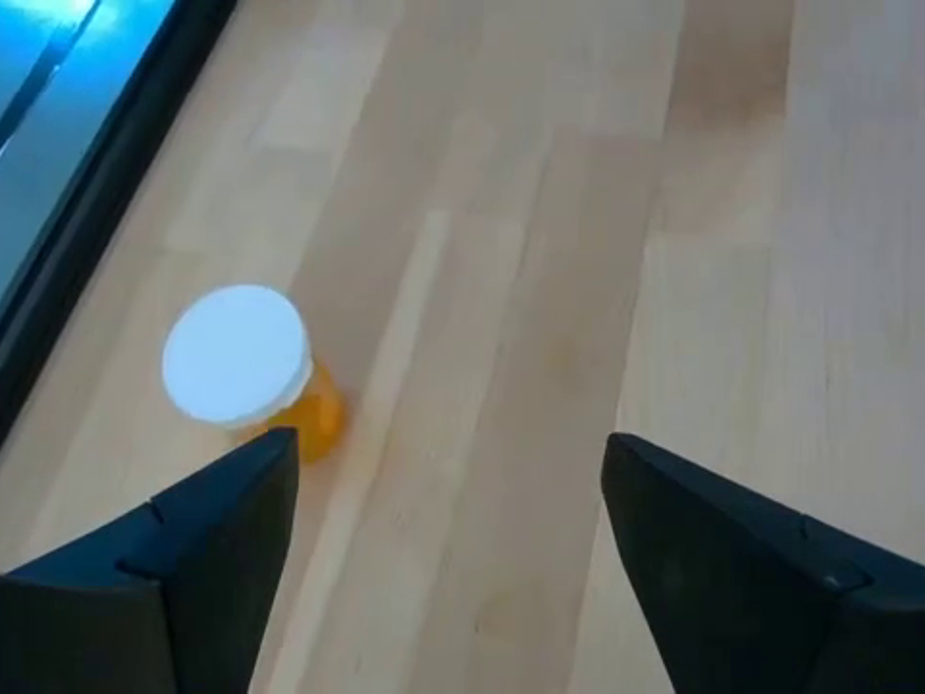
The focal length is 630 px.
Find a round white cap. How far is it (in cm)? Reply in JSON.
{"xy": [234, 365], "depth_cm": 18.8}
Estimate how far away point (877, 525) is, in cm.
20.0
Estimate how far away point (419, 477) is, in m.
0.231
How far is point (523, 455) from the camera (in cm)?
22.8
